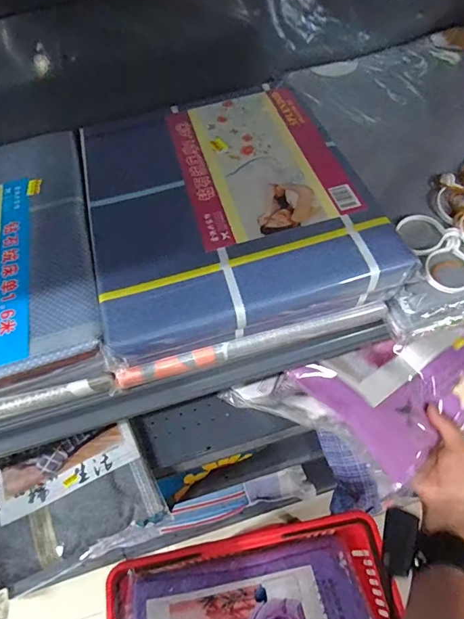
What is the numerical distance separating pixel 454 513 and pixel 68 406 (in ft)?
1.468

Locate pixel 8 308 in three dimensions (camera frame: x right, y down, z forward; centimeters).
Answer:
(-17.4, -0.1, 31.2)

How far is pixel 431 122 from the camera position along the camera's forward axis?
434mm

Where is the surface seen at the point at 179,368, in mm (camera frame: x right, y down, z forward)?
(-45, 51, 346)

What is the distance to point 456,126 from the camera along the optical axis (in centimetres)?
42.4

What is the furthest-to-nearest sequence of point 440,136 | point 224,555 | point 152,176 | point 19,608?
point 19,608
point 224,555
point 440,136
point 152,176

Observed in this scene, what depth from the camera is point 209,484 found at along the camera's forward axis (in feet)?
3.145

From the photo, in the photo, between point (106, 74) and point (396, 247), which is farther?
point (106, 74)

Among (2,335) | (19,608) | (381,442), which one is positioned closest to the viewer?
(2,335)

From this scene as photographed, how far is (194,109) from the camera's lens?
1.430 ft

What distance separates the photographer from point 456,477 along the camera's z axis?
0.483 metres

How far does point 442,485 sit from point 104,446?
483 millimetres

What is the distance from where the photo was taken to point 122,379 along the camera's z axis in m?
0.337

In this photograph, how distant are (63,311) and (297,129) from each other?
0.930 ft

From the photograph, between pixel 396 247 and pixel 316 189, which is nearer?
pixel 396 247

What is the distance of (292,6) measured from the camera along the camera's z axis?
0.490 m

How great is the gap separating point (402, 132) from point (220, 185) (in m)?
0.218

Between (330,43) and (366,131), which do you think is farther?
(330,43)

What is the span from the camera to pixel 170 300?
29.7 cm

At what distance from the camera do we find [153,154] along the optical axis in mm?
399

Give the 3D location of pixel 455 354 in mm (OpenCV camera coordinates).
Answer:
(305, 61, 544)

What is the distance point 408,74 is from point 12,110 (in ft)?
1.565

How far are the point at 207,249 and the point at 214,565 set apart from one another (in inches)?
25.34
